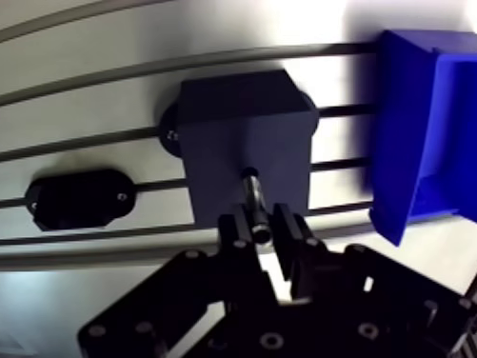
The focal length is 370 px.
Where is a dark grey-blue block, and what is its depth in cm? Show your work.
Location: (246, 143)
Edge pixels: (177, 156), (312, 140)
Span in pixels = sqrt((312 - 177)^2 + (156 - 140)^2) = 136 px
True span: about 7.6 cm
Distance = focal length * true span / span in pixels = 370 * 7.6 / 136 = 20.7 cm
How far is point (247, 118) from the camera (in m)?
0.191
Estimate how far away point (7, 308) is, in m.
0.401
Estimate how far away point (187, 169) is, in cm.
20.8
